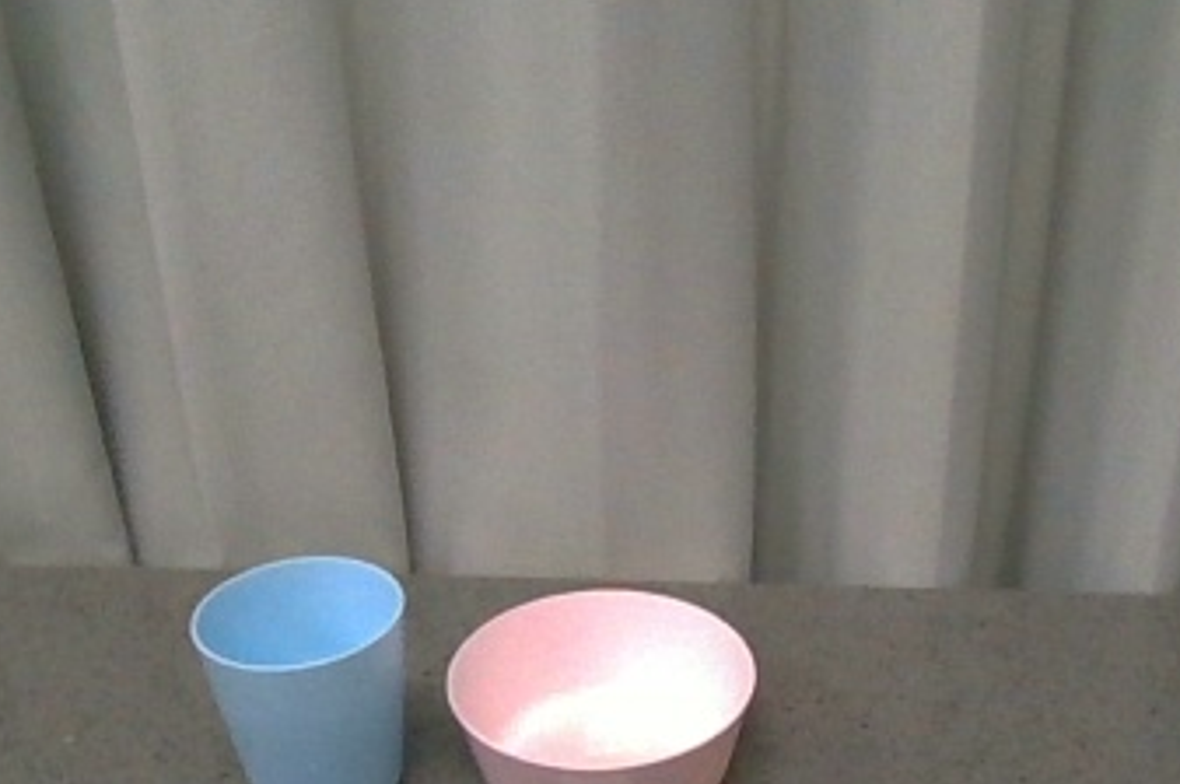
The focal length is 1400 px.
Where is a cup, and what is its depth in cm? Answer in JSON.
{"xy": [309, 761], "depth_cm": 51.0}
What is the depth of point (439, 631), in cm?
65.6
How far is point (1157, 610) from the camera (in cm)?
66.4
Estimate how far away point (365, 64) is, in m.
0.58
